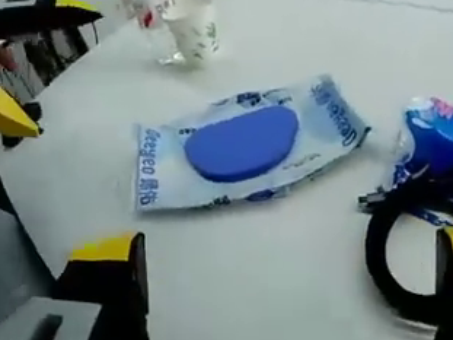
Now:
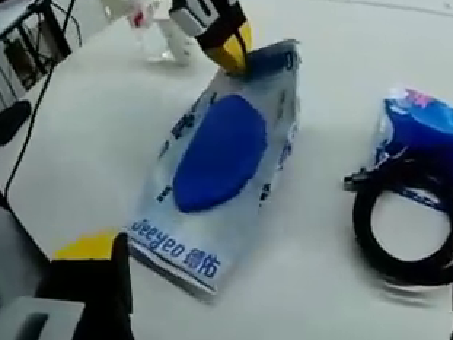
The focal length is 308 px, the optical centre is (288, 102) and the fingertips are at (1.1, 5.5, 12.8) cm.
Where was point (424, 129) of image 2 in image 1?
[449, 145]
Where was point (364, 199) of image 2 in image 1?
[380, 222]
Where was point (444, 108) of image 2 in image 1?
out of view
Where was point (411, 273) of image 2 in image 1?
[423, 307]
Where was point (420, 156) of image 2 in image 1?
[443, 176]
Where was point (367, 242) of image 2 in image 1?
[379, 272]
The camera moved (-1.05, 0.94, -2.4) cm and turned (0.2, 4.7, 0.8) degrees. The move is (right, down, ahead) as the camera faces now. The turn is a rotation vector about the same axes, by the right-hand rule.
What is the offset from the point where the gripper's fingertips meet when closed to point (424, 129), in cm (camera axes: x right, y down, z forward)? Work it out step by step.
Same point in image 1: (449, 145)
Lens distortion: too large to triangulate
Depth by eye ≈ 24.2 cm
Right of the camera ≈ 11.5 cm
Down from the camera ≈ 2.2 cm
From the fingertips = (right, down, depth) − fingertips = (11.5, 2.2, 24.2) − (1.1, 5.5, 12.8) = (10.4, -3.3, 11.4) cm
Between the fingers? no
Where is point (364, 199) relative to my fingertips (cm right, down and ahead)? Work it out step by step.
Same point in image 1: (380, 222)
Lens distortion: too large to triangulate
Depth by eye ≈ 22.0 cm
Right of the camera ≈ 5.8 cm
Down from the camera ≈ 7.3 cm
From the fingertips = (right, down, depth) − fingertips = (5.8, 7.3, 22.0) − (1.1, 5.5, 12.8) = (4.7, 1.8, 9.2) cm
Between the fingers? no
